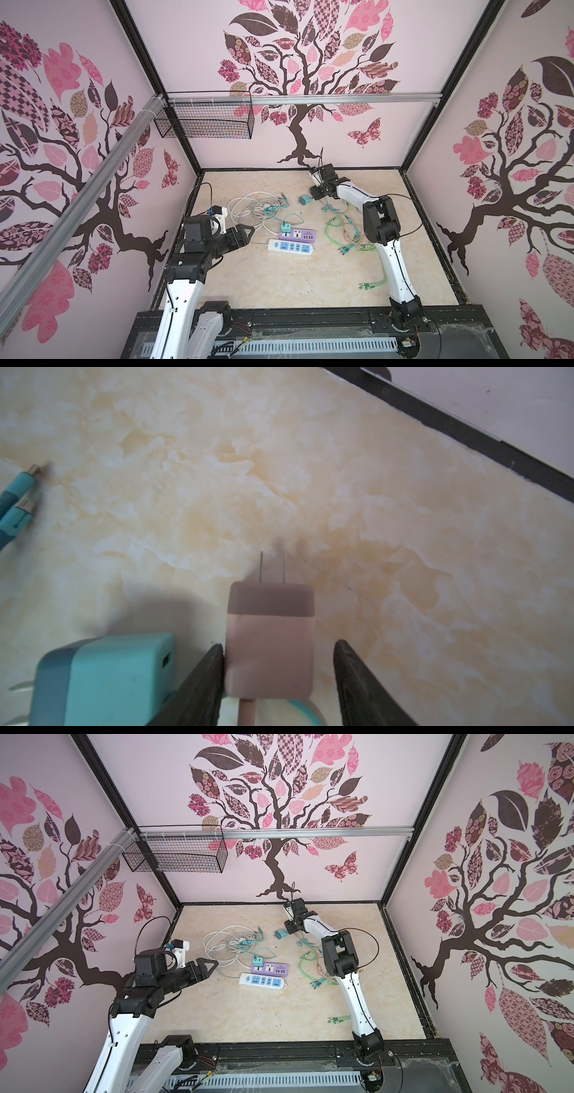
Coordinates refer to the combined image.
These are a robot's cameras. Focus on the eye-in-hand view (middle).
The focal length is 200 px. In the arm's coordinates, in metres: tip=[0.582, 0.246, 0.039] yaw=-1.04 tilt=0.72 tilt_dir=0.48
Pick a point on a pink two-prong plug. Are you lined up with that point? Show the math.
Pink two-prong plug: pixel (270, 640)
Where the gripper would land if lowered straight down: (276, 652)
Offset right in the picture ≈ -0.003 m
Offset up in the picture ≈ 0.005 m
Picture right, in the arm's axes = (cos(yaw), sin(yaw)) = (cos(-1.04), sin(-1.04)) = (0.506, -0.862)
Picture up, in the arm's axes = (-sin(yaw), cos(yaw)) = (0.862, 0.506)
Move = offset right * picture right + offset up * picture up = -0.003 * (0.506, -0.862) + 0.005 * (0.862, 0.506) = (0.003, 0.005) m
New position = tip + move = (0.582, 0.246) + (0.003, 0.005) = (0.585, 0.251) m
Length of the move = sqrt(0.003^2 + 0.005^2) = 0.006 m
Lined up (within 0.02 m)? 0.006 < 0.02, so yes
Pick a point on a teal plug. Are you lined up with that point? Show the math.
Teal plug: pixel (105, 677)
Where the gripper would land if lowered straight down: (276, 652)
Offset right in the picture ≈ -0.074 m
Offset up in the picture ≈ -0.008 m
Picture right, in the arm's axes = (cos(yaw), sin(yaw)) = (cos(-1.04), sin(-1.04)) = (0.506, -0.862)
Picture up, in the arm's axes = (-sin(yaw), cos(yaw)) = (0.862, 0.506)
Move = offset right * picture right + offset up * picture up = -0.074 * (0.506, -0.862) + (-0.008) * (0.862, 0.506) = (-0.044, 0.060) m
New position = tip + move = (0.582, 0.246) + (-0.044, 0.060) = (0.538, 0.306) m
Length of the move = sqrt((-0.044)^2 + 0.060^2) = 0.074 m
Lined up (within 0.02 m)? 0.074 >= 0.02, so no
